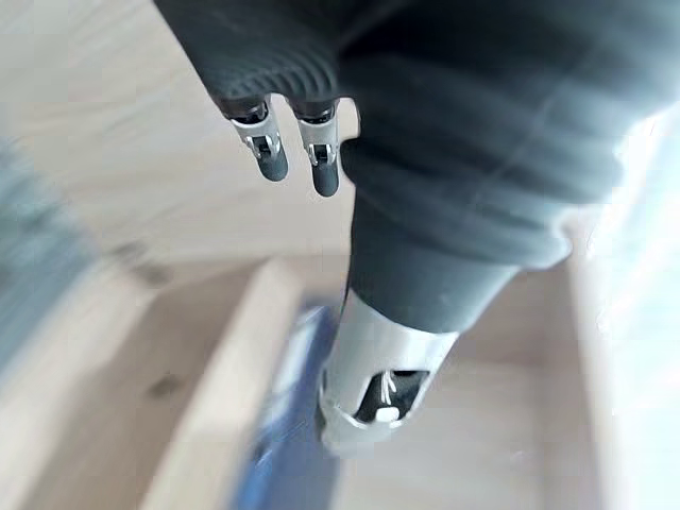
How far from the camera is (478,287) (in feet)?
0.217

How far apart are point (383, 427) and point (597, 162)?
0.261 ft

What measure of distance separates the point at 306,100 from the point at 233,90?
20 mm

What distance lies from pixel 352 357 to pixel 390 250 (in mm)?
34

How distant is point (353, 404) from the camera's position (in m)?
0.091

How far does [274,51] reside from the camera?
0.066 m

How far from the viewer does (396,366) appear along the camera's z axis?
0.079 meters

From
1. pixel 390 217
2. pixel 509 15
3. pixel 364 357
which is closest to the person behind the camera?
pixel 509 15

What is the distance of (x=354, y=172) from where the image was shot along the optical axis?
0.062 meters

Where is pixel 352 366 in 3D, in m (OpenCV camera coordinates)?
(0.002, 0.024, 0.085)

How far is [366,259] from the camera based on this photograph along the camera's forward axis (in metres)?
0.070

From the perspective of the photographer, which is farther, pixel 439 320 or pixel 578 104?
pixel 439 320

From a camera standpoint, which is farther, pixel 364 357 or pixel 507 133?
pixel 364 357

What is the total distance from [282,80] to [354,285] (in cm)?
5.0

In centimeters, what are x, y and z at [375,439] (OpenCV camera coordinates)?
(0.9, 4.9, 9.8)

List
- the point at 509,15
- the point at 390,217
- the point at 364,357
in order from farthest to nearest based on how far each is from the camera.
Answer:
the point at 364,357, the point at 390,217, the point at 509,15

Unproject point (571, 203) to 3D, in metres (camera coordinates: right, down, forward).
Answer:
(0.037, -0.012, 0.055)

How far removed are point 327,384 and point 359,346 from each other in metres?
0.022

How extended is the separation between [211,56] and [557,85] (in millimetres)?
68

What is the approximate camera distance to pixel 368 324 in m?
0.077

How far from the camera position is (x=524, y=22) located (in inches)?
1.54

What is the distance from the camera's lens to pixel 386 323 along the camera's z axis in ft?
0.243

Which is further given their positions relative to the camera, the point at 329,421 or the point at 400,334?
the point at 329,421
